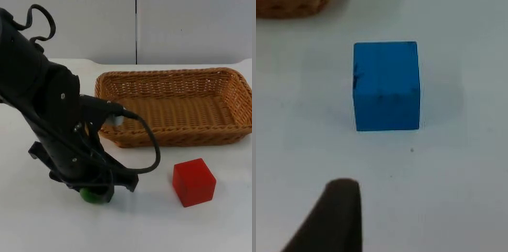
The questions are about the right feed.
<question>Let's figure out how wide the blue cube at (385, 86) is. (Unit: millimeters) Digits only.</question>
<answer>49</answer>
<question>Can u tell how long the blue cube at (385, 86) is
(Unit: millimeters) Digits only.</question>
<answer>69</answer>
